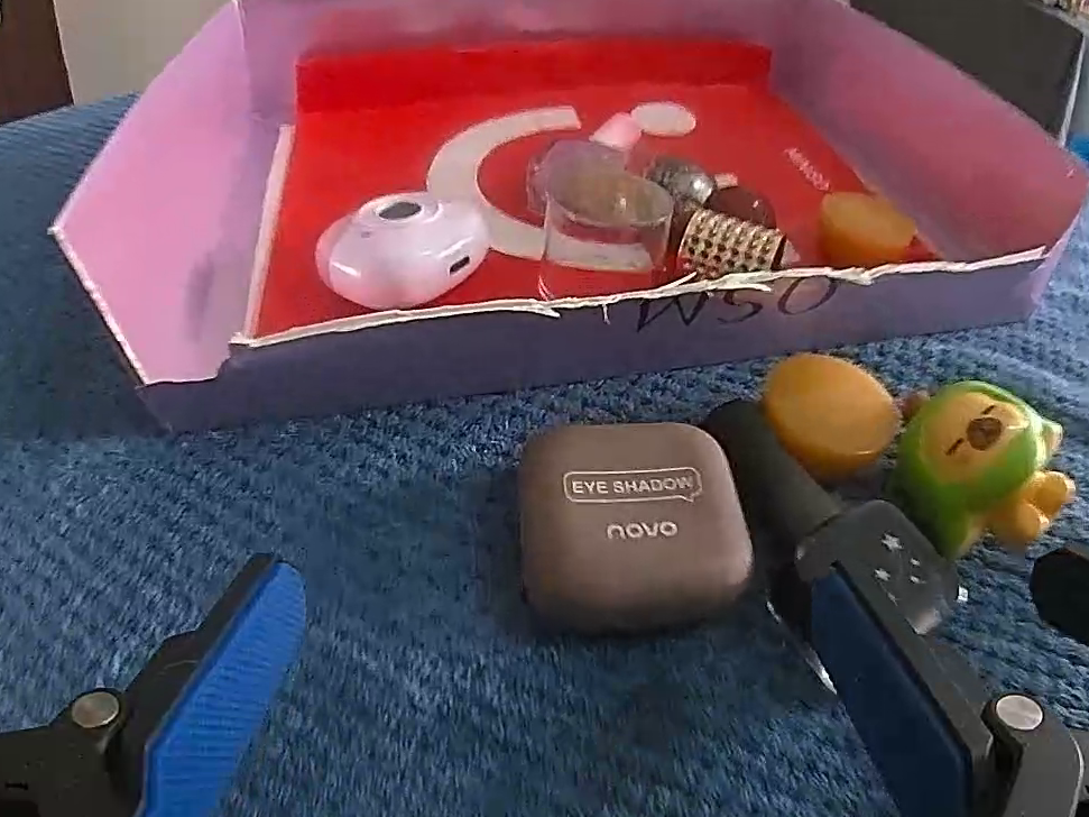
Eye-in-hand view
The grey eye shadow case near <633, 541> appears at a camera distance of 14 centimeters.
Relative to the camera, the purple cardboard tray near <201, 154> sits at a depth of 22 centimeters.
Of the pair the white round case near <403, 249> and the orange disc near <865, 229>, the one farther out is the orange disc.
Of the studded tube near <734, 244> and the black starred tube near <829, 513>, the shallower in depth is the black starred tube.
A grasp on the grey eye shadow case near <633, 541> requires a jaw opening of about 5 centimeters.
